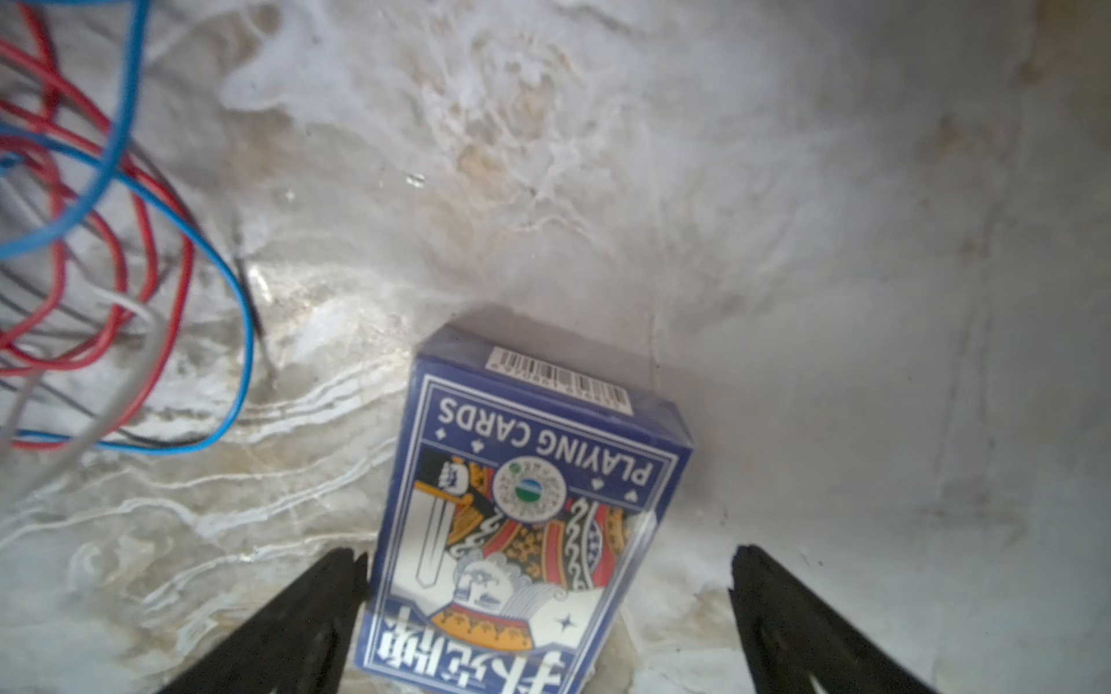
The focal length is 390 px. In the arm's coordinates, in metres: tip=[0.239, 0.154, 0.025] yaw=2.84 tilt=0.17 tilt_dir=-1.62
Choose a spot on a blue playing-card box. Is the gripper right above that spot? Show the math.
Blue playing-card box: pixel (528, 509)
Spot straight below the gripper: (549, 566)
Offset right in the image: about -0.005 m
Offset up in the image: about 0.018 m
Image right, in the arm's axes = (cos(yaw), sin(yaw)) = (cos(2.84), sin(2.84)) = (-0.955, 0.297)
Image up, in the arm's axes = (-sin(yaw), cos(yaw)) = (-0.297, -0.955)
Move = offset right * image right + offset up * image up = -0.005 * (-0.955, 0.297) + 0.018 * (-0.297, -0.955) = (-0.001, -0.019) m
Goal = tip + move = (0.239, 0.154) + (-0.001, -0.019) = (0.238, 0.135) m
Length of the move = sqrt((-0.001)^2 + (-0.019)^2) = 0.019 m
Lined up (within 0.02 m)? 0.019 < 0.02, so yes
